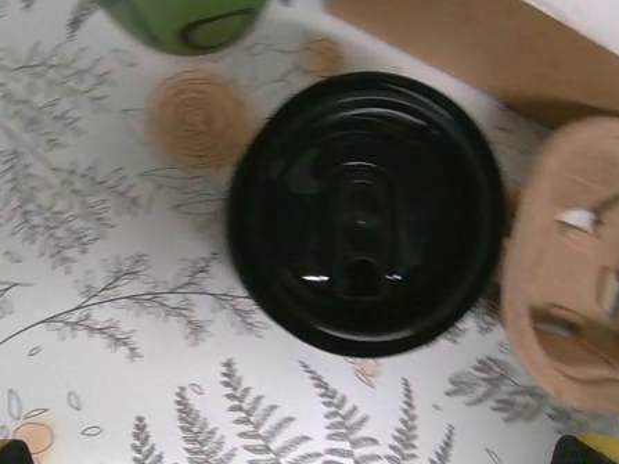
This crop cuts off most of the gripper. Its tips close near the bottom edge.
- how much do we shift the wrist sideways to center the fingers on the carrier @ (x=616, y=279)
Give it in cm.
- Right 14.9cm
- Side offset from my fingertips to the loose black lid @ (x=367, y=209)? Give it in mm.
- Right 29mm
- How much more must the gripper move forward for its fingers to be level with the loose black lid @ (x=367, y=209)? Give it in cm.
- About 11.6cm
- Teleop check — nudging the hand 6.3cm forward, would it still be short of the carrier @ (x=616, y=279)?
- Yes
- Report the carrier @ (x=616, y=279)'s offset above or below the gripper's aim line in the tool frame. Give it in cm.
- Down 3.9cm
